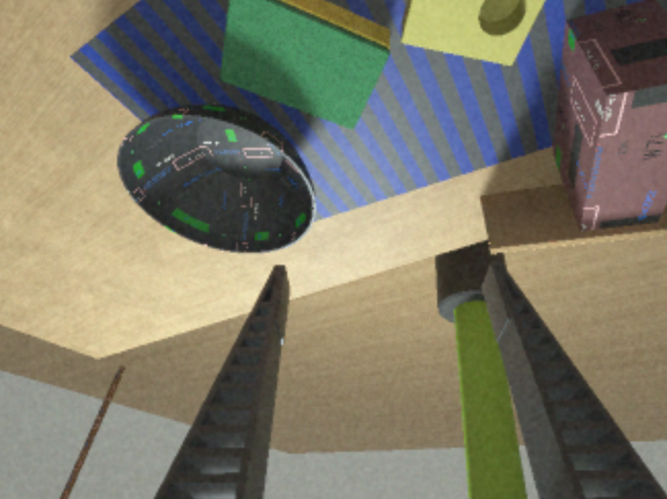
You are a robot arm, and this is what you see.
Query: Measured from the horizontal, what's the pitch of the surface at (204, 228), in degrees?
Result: 70°
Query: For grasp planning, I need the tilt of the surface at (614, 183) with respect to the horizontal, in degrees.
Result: 0°
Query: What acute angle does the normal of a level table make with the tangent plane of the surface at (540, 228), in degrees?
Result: 24°
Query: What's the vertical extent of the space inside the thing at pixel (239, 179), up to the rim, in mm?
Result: 56 millimeters
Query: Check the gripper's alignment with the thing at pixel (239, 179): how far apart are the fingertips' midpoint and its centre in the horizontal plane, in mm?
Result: 155 millimeters
